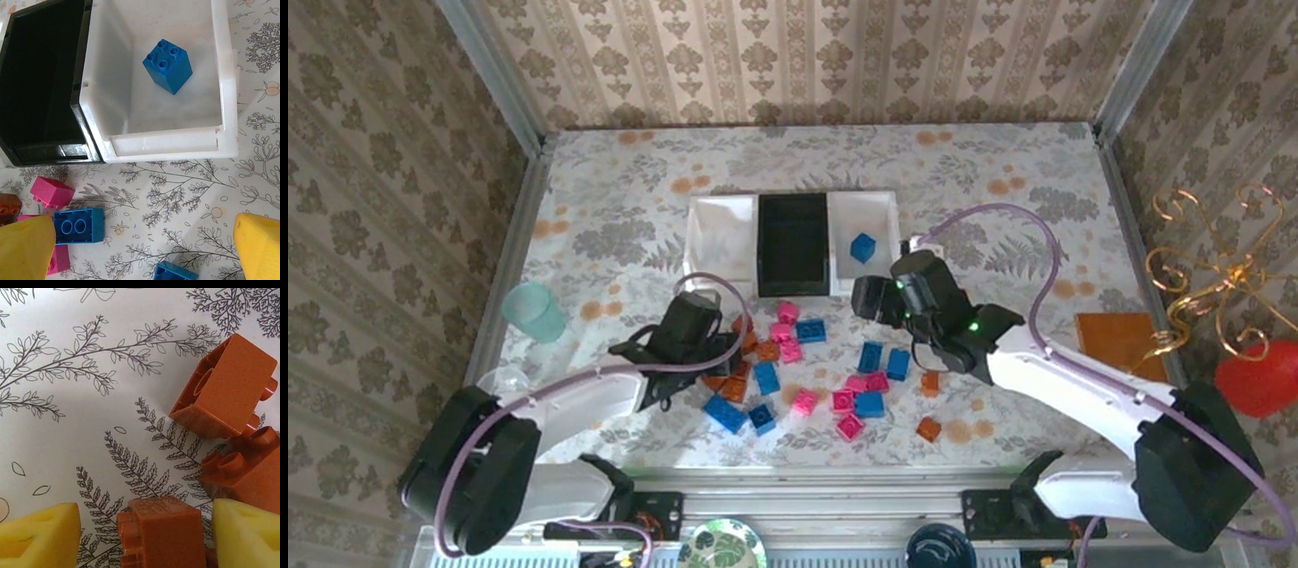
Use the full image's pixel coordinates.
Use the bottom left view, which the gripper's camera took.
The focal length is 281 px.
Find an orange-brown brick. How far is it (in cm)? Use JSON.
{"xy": [161, 546], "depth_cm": 8.3}
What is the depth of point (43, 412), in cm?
11.3
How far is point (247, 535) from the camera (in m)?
0.066
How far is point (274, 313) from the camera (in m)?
0.138
